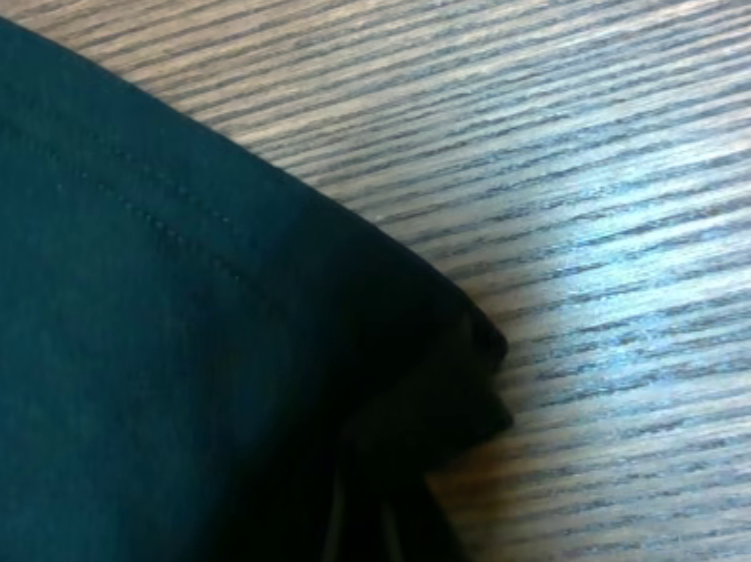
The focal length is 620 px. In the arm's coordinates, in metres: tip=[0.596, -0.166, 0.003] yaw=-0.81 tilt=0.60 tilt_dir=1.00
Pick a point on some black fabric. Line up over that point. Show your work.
Black fabric: at (100, 341)
Going straight down, the gripper lands at: (364, 468)
Gap right in the picture ~ -0.046 m
Gap up in the picture ~ 0.019 m
Picture right, in the arm's axes = (cos(yaw), sin(yaw)) = (cos(-0.81), sin(-0.81)) = (0.689, -0.724)
Picture up, in the arm's axes = (-sin(yaw), cos(yaw)) = (0.724, 0.689)
Move = gap right * picture right + gap up * picture up = -0.046 * (0.689, -0.724) + 0.019 * (0.724, 0.689) = (-0.018, 0.046) m
New position = tip + move = (0.596, -0.166) + (-0.018, 0.046) = (0.578, -0.120) m
Distance to move = sqrt((-0.018)**2 + 0.046**2) = 0.049 m
Lined up before moving (within 0.02 m)? 0.049 >= 0.02, so no
